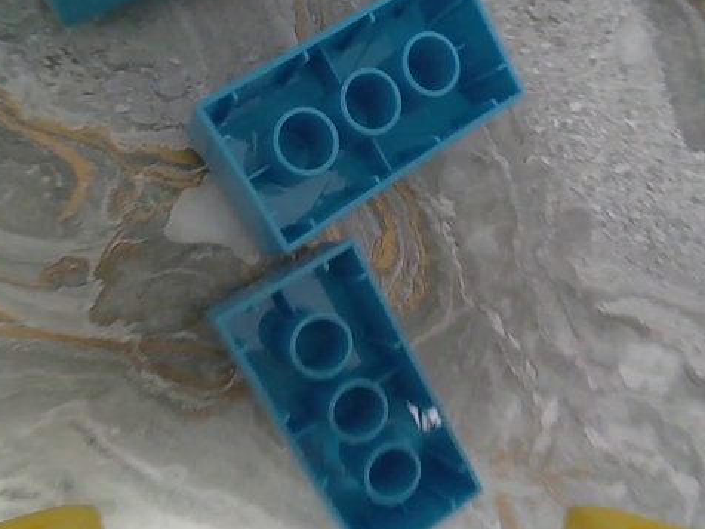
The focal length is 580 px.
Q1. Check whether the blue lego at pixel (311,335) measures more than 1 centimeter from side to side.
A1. Yes

